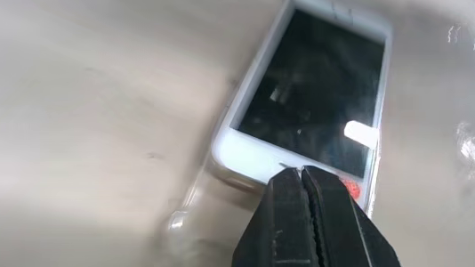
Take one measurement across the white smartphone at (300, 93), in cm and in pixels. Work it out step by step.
Real size ≈ 6.0 cm
Edge pixels: (242, 81), (380, 111)
Size in pixels = sqrt((380 - 242)^2 + (111 - 81)^2) = 141 px
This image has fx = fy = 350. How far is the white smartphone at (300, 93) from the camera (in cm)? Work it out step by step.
Distance = focal length * real size / size in pixels = 350 * 6.0 / 141 = 14.9 cm
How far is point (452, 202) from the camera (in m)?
0.143
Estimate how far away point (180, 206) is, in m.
0.108
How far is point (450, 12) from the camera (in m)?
0.256
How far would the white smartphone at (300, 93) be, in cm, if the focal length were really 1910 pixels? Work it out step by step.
Distance = focal length * real size / size in pixels = 1910 * 6.0 / 141 = 81.3 cm
